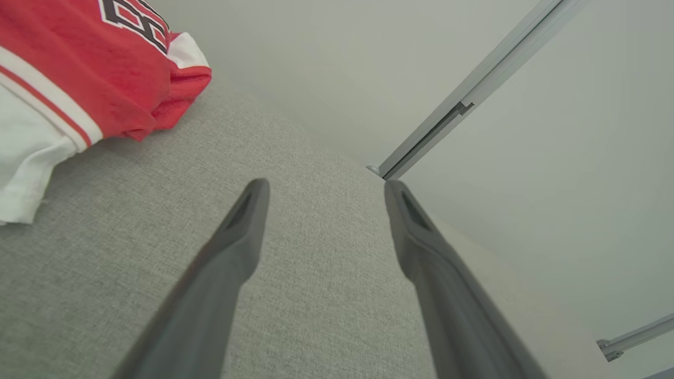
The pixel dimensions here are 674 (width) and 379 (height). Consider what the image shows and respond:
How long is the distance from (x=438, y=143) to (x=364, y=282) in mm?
549

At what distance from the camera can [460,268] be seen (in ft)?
0.238

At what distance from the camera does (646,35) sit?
0.555 m

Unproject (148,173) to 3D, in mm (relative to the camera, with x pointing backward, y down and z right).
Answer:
(-224, -12, -140)

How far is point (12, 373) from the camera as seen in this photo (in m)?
0.128

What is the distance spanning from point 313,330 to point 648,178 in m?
0.942

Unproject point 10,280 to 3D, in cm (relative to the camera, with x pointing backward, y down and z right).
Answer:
(-14.5, 4.5, -16.0)

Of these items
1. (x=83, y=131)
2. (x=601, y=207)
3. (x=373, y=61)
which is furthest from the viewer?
(x=601, y=207)

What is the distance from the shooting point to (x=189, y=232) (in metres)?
0.214

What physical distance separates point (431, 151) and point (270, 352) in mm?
656

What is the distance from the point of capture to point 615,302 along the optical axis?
38.37 inches

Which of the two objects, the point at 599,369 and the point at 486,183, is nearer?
the point at 599,369

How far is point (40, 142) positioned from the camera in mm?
150

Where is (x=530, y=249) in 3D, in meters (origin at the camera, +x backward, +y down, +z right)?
(-0.895, 0.175, 0.566)

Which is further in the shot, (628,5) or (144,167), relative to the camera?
(628,5)

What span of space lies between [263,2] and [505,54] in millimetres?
513

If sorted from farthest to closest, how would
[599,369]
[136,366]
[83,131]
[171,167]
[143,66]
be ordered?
1. [599,369]
2. [171,167]
3. [143,66]
4. [83,131]
5. [136,366]

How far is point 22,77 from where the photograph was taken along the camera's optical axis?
0.142 metres

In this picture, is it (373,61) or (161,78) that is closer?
(161,78)

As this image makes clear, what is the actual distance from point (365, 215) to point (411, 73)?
42.7cm

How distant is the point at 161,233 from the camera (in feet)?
0.664

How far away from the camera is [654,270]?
0.882 m

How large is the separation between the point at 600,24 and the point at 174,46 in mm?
753
